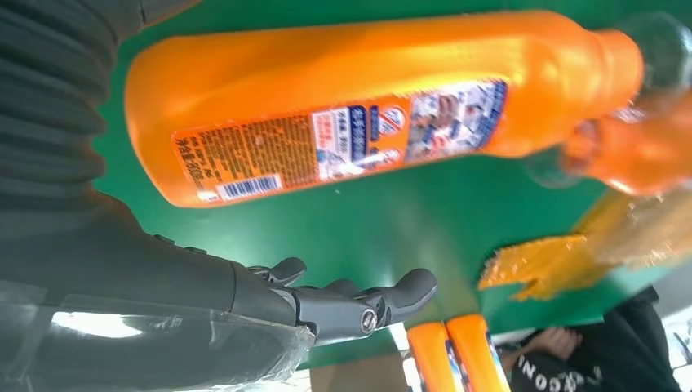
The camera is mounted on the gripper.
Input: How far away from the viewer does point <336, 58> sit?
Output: Approximately 16.1 cm.
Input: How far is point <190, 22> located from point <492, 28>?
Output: Approximately 15.6 cm.
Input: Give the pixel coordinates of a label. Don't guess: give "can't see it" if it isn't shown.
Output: <343, 144>
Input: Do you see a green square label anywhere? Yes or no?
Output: No.
